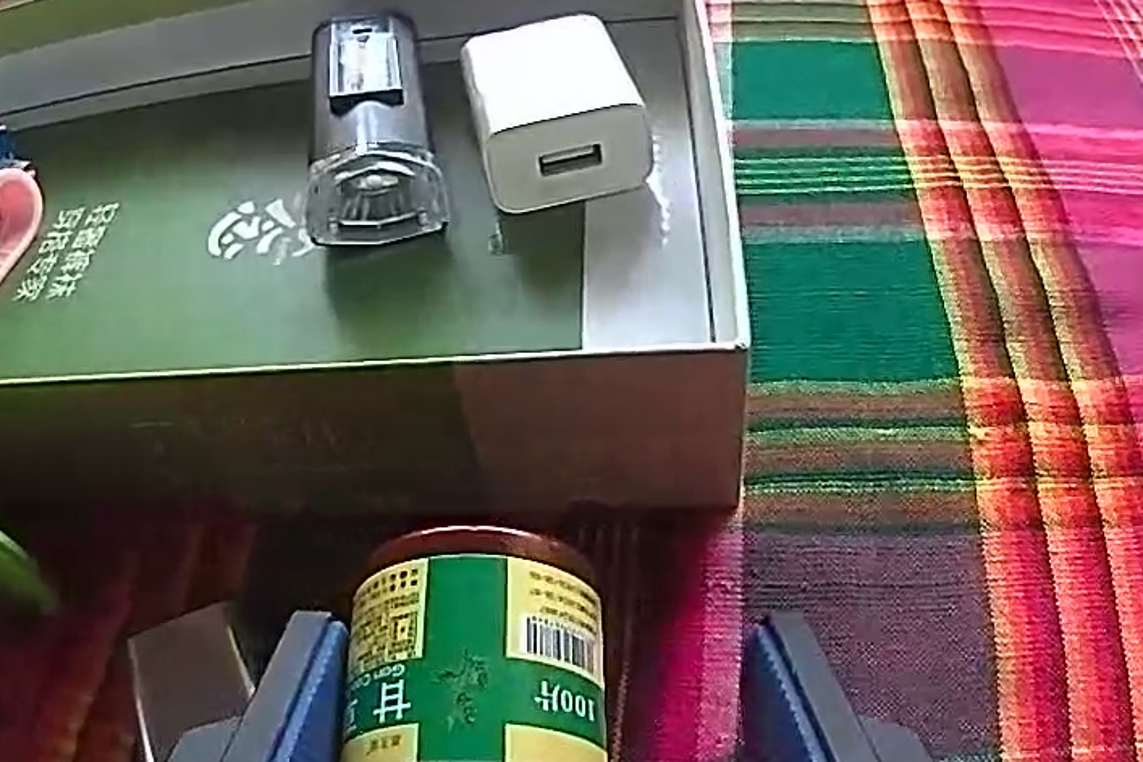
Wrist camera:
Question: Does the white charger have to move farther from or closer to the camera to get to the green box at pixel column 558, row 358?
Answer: closer

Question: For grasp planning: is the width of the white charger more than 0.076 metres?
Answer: No.

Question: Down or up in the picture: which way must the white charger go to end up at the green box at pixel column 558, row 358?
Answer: down

